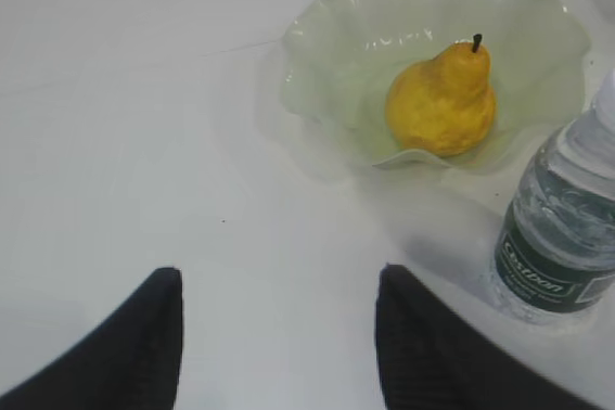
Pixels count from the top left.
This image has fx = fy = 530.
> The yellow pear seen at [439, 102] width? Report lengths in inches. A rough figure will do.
It measures about 3 in.
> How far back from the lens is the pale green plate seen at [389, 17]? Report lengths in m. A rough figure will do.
Its depth is about 0.46 m.
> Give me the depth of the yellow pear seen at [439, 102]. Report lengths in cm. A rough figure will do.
Maybe 35 cm.
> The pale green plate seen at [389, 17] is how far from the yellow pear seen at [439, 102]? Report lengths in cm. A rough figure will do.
14 cm or so.
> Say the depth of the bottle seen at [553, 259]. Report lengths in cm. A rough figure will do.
25 cm.
